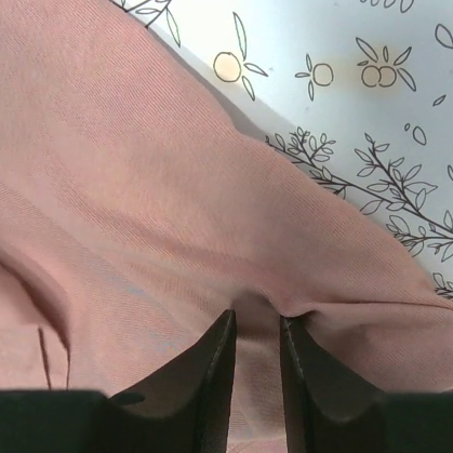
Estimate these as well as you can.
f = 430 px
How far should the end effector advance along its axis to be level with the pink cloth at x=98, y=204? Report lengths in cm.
The forward offset of the pink cloth at x=98, y=204 from the gripper's fingertips along the gripper's pointing direction is 2.8 cm.
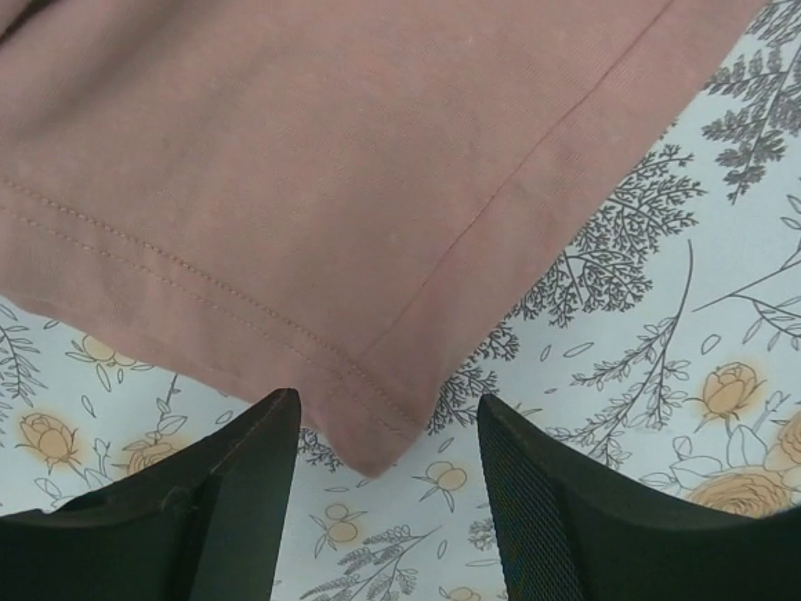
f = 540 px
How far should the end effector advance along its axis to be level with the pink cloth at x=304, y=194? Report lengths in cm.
The forward offset of the pink cloth at x=304, y=194 from the gripper's fingertips along the gripper's pointing direction is 3.3 cm.
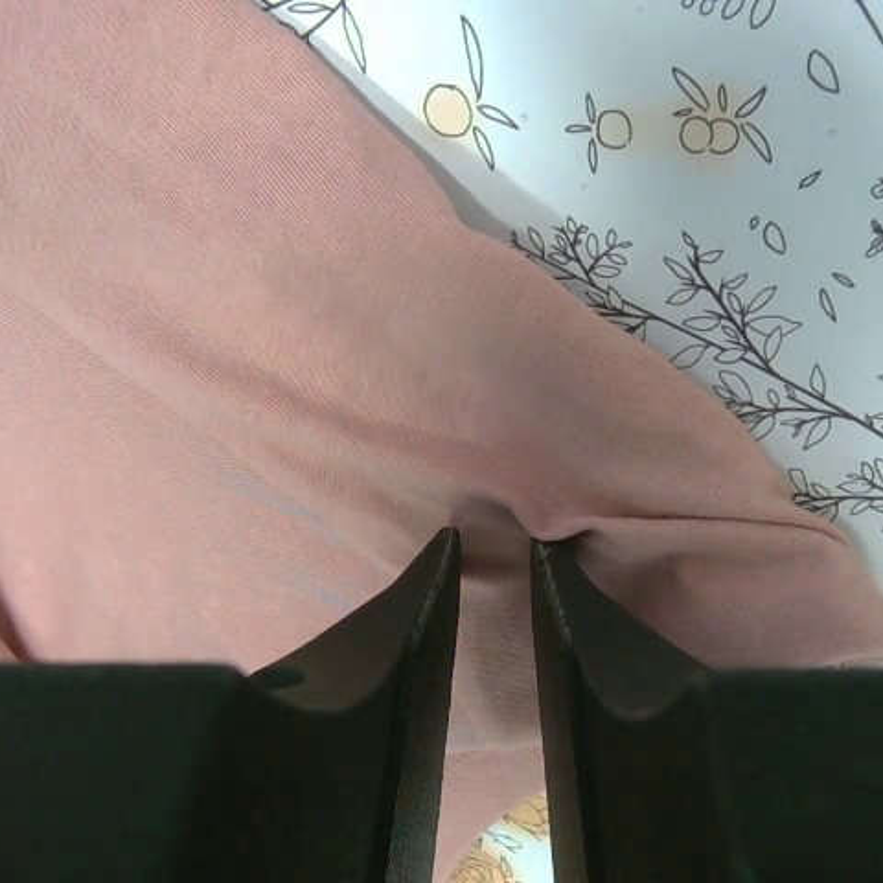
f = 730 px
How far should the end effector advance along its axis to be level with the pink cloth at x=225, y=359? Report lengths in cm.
The forward offset of the pink cloth at x=225, y=359 from the gripper's fingertips along the gripper's pointing direction is 2.7 cm.
